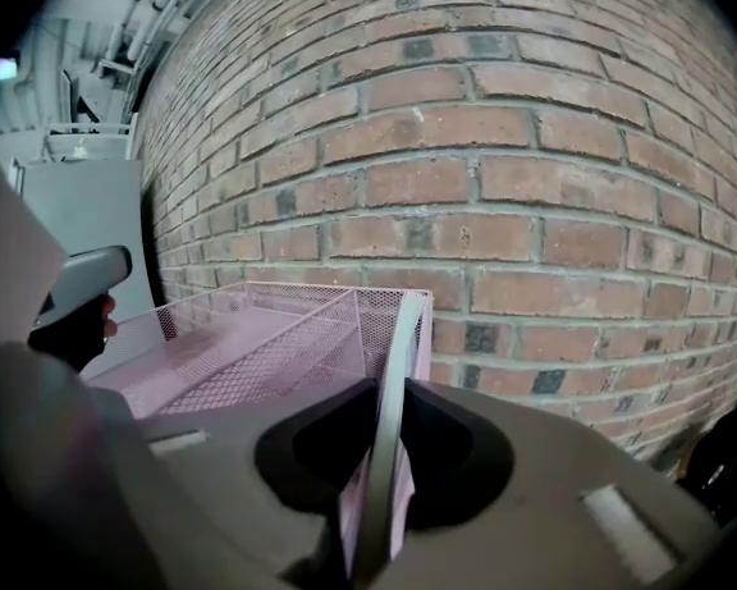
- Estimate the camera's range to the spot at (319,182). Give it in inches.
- Estimated at 8.6 inches.
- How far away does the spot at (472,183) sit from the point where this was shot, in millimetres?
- About 157 millimetres from the camera.
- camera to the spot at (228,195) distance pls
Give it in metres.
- That's 0.292 metres.
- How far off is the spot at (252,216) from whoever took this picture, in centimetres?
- I'd estimate 28.0 centimetres.
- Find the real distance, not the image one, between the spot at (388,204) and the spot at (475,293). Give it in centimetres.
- approx 13.6 centimetres
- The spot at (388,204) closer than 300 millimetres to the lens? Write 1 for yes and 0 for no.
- 1
